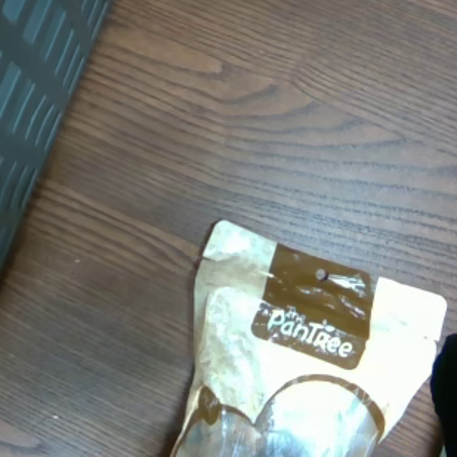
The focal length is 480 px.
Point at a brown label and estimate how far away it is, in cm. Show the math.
Position in the image: (314, 314)
Edges: (264, 291), (368, 324)
Size in the image = sqrt((368 - 264)^2 + (324 - 291)^2) = 109 px
Actual size ≈ 6.9 cm
Depth = focal length * actual size / size in the image = 480 * 6.9 / 109 = 30.4 cm
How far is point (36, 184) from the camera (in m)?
0.334
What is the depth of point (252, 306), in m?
0.302
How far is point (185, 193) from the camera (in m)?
0.328
